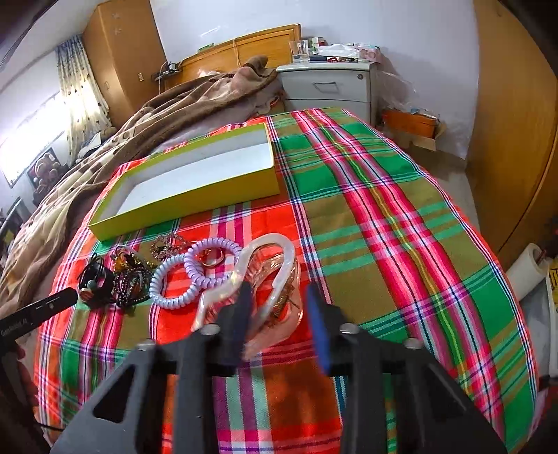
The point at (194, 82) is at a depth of 1110 millimetres.
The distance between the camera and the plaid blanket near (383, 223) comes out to 174 millimetres.
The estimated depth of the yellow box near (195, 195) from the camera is 213 millimetres.
